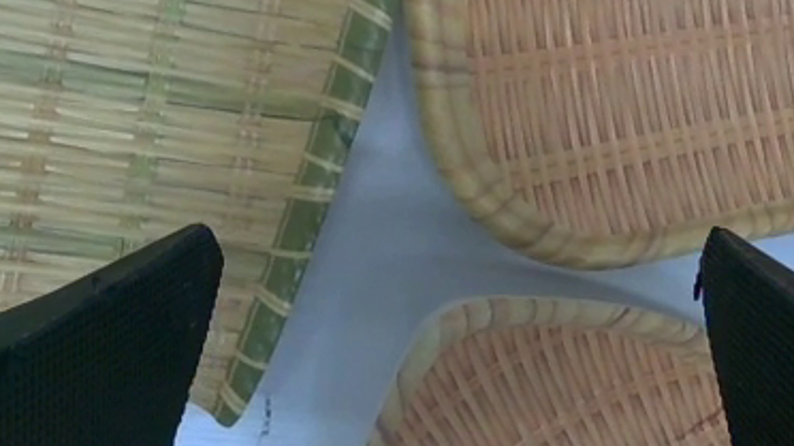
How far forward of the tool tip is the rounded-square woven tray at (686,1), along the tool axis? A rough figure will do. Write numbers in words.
thirteen centimetres
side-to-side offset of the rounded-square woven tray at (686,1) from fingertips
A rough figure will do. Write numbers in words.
right seven centimetres
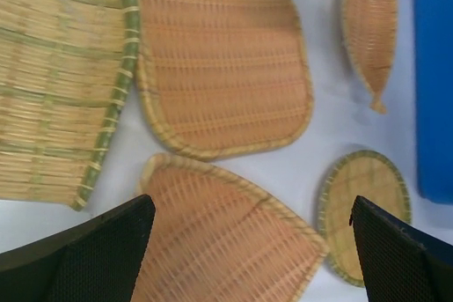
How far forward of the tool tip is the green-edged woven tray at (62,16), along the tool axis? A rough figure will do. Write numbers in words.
nineteen centimetres
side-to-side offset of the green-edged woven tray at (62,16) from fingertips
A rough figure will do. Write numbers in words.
left sixteen centimetres
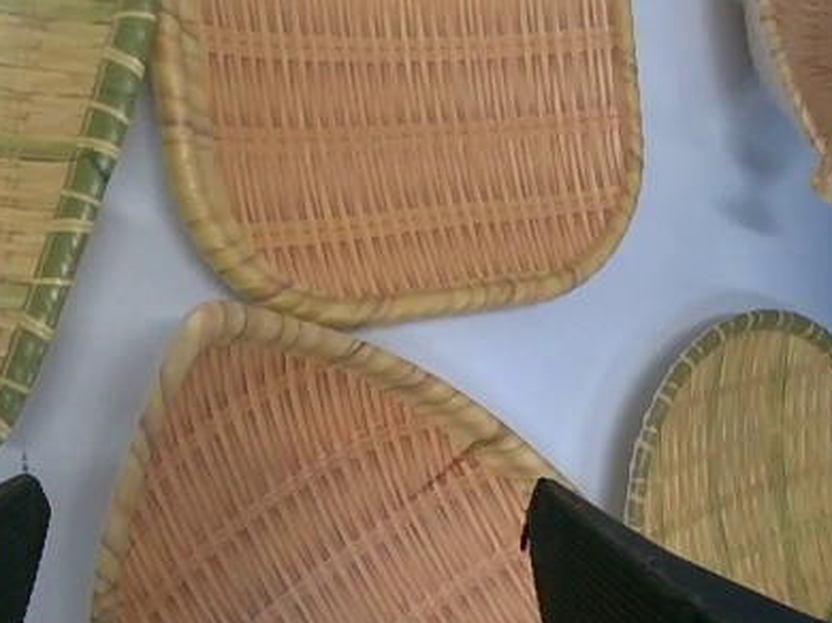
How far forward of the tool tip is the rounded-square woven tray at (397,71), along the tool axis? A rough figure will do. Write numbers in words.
twenty centimetres
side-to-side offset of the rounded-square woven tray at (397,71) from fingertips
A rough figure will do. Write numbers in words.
right three centimetres
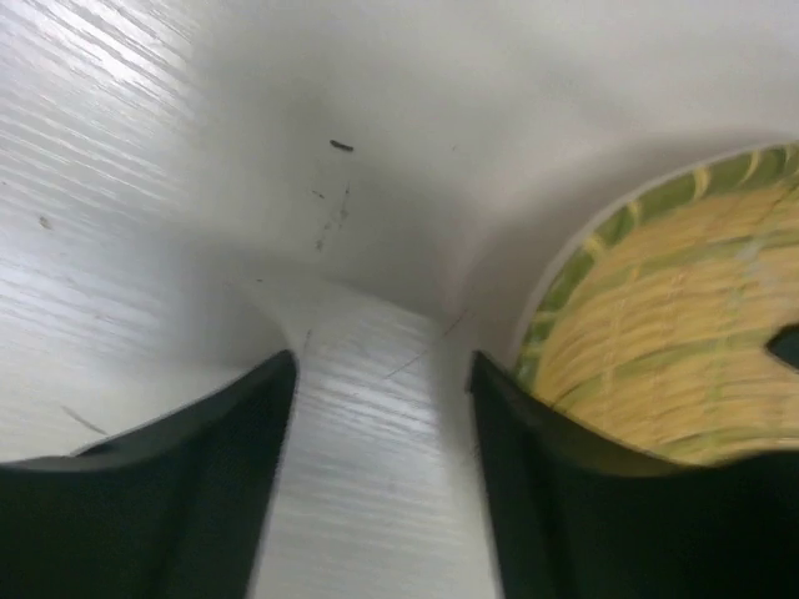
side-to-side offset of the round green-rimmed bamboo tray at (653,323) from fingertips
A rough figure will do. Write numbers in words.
right ten centimetres
